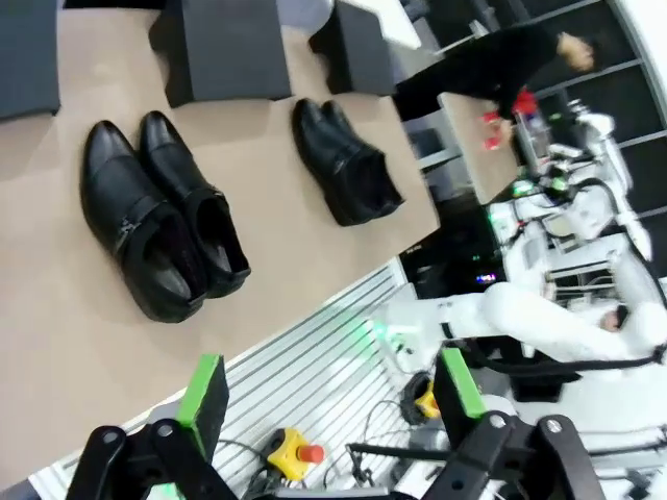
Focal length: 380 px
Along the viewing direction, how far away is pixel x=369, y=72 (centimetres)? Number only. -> 83.4
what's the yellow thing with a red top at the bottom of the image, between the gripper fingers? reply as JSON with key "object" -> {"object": "emergency stop button"}
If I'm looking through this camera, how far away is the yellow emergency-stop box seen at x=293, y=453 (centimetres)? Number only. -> 62.9
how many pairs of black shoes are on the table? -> There are two pairs of black shoes on the table.
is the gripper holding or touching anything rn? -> No, the gripper is open and isn't holding anything.
